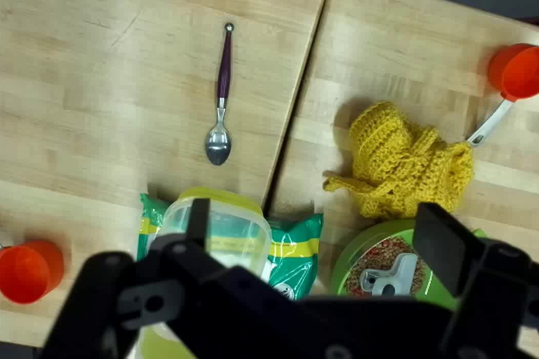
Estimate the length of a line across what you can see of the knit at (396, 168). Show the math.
Real span ≈ 14.3 cm
Edge pixels: (352, 145), (459, 202)
Span in the image = √((459 - 352)² + (202 - 145)²) = 121 px
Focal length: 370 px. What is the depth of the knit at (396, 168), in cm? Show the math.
Depth = focal length × real span / span in the image = 370 × 14.3 / 121 = 43.7 cm
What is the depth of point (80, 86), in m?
0.45
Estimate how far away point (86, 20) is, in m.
0.43
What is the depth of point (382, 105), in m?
0.43
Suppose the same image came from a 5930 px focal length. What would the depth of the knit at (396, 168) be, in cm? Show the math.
Depth = focal length × real span / span in the image = 5930 × 14.3 / 121 = 700.8 cm
